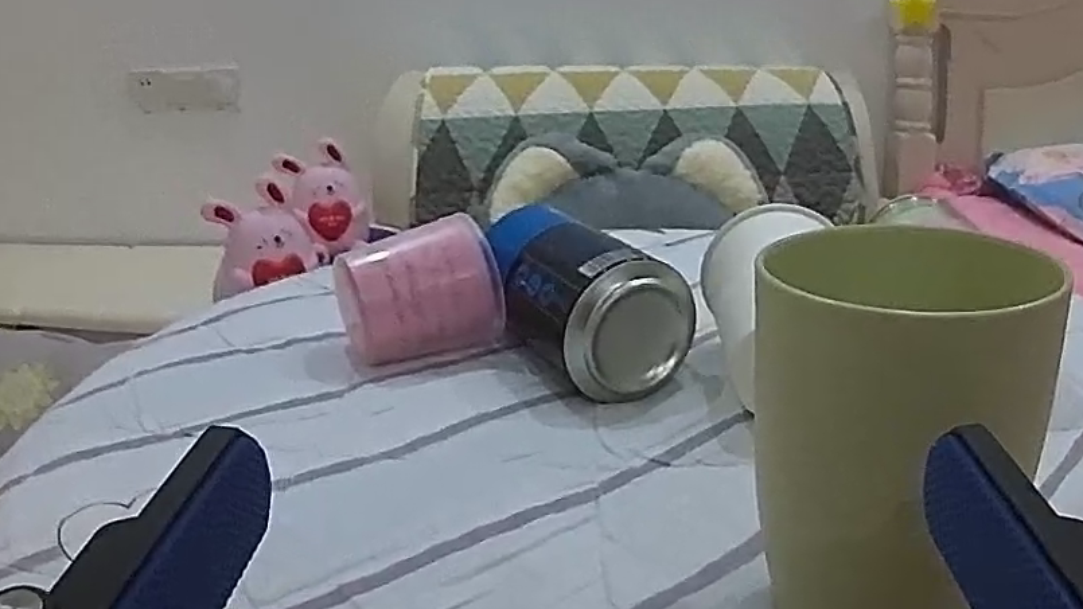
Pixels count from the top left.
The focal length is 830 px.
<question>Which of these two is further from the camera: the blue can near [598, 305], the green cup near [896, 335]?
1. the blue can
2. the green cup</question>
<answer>1</answer>
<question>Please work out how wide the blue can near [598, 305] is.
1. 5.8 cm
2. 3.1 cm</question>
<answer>1</answer>
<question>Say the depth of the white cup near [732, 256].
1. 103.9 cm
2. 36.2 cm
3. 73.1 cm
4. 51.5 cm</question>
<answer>2</answer>
